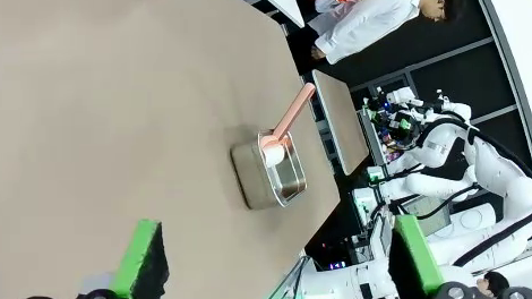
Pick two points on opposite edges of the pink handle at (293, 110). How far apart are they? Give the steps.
Actual size ≈ 10.7 cm
Edges: (275, 138), (312, 84)
Apparent size = sqrt((312 - 275)^2 + (138 - 84)^2) = 65 px
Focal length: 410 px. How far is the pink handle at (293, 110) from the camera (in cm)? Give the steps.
Depth = focal length * actual size / apparent size = 410 * 10.7 / 65 = 67.5 cm
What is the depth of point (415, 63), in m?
4.371
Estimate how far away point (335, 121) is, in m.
2.211
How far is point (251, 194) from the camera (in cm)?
62.8
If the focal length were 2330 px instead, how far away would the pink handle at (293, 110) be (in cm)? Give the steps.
Depth = focal length * actual size / apparent size = 2330 * 10.7 / 65 = 383.6 cm
